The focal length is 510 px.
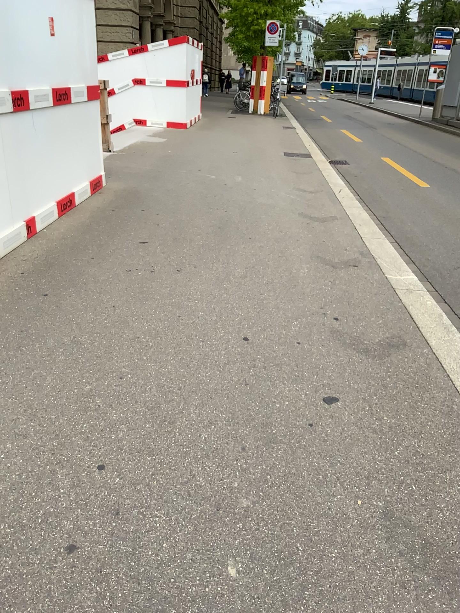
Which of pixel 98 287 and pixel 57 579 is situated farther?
pixel 98 287

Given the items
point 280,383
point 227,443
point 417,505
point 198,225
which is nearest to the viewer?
point 417,505

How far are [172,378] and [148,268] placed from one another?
4.81 feet

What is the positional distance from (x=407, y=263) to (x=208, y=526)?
10.6ft

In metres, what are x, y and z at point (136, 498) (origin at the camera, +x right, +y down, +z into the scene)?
(-0.33, 0.67, 1.75)

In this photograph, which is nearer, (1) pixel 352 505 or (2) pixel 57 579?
(2) pixel 57 579

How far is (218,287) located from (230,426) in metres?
1.49

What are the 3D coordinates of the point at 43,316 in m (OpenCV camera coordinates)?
(-1.08, 0.07, 2.94)

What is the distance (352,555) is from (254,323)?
1618 mm

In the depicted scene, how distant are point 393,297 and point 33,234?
2870 millimetres

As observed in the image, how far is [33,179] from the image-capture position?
13.7 ft

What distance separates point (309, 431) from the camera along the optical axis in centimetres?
217

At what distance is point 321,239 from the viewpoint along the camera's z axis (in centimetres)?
463

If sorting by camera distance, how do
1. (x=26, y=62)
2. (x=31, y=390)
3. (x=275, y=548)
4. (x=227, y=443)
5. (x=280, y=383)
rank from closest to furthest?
(x=275, y=548) → (x=227, y=443) → (x=31, y=390) → (x=280, y=383) → (x=26, y=62)

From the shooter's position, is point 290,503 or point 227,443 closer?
point 290,503

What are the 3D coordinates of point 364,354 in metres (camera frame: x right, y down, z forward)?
(0.73, 0.27, 2.81)

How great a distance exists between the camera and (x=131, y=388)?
235 cm

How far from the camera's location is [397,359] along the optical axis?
279 centimetres

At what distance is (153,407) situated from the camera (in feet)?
7.34

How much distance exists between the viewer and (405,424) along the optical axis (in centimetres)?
228

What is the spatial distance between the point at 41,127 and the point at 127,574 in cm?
379

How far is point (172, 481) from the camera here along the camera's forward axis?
6.04 feet

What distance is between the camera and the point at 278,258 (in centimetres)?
411
